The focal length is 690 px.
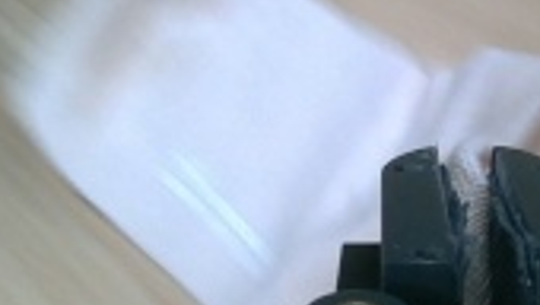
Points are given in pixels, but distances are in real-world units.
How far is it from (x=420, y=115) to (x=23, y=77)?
5.48 inches

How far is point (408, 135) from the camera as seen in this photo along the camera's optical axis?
0.578ft

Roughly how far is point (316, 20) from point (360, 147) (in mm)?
51

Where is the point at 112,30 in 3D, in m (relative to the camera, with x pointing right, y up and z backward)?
(-0.050, 0.040, -0.245)

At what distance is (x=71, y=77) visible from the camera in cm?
24.0

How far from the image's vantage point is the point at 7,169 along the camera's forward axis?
0.229 meters

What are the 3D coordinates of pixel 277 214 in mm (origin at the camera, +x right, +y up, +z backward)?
(3, -16, -182)

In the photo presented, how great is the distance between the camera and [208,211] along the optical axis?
0.192 metres

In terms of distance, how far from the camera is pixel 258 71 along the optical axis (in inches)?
8.31

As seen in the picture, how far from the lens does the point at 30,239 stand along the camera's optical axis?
0.694 ft

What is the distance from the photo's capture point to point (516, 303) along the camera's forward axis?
7.4 cm

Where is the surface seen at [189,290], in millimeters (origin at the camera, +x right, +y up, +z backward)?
(-20, -35, -182)

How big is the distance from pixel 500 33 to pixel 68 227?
0.434 ft

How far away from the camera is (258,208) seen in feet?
0.609

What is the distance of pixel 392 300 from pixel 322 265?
0.097m

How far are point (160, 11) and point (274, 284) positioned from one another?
0.112m

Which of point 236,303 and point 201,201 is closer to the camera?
point 236,303

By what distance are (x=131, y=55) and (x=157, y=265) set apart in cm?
7.7

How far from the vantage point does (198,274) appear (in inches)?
7.20

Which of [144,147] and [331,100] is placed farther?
[144,147]
